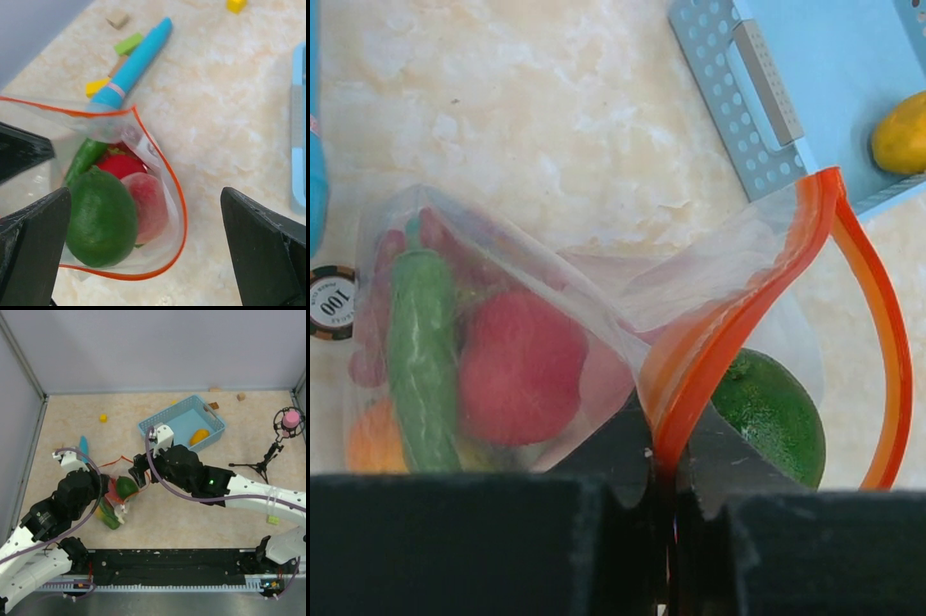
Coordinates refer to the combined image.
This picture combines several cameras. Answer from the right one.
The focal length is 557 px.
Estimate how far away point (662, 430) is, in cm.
9.5
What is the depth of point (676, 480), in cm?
8.4
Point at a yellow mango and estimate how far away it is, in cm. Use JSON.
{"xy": [918, 129], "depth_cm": 44.9}
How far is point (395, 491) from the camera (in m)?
0.034
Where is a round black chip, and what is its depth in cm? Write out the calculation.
Pixel: (329, 302)
Endpoints: (319, 338), (325, 265)
Span in pixels = sqrt((325 - 319)^2 + (338 - 265)^2) = 73 px
True span: about 3.8 cm
Depth = focal length * true span / span in pixels = 557 * 3.8 / 73 = 29.0 cm
